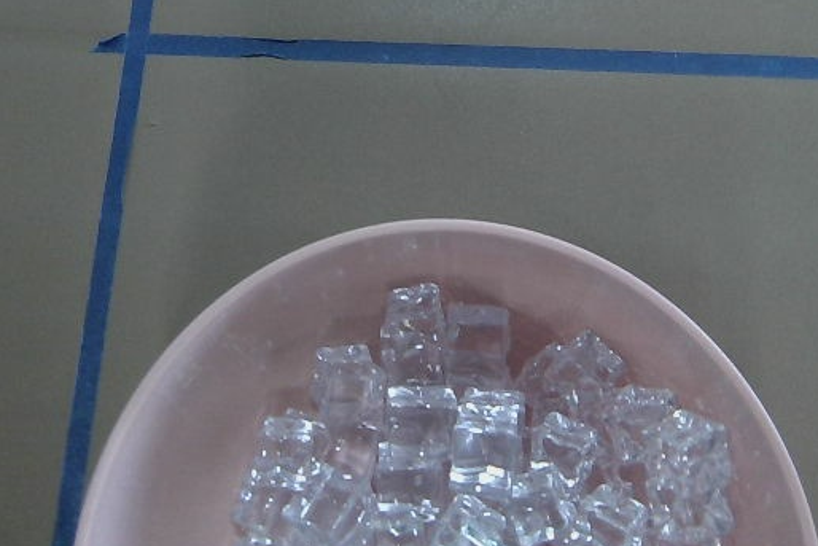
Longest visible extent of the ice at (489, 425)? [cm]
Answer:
3.5cm.
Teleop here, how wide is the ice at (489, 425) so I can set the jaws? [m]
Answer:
0.023m.
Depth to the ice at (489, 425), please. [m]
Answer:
0.249m.
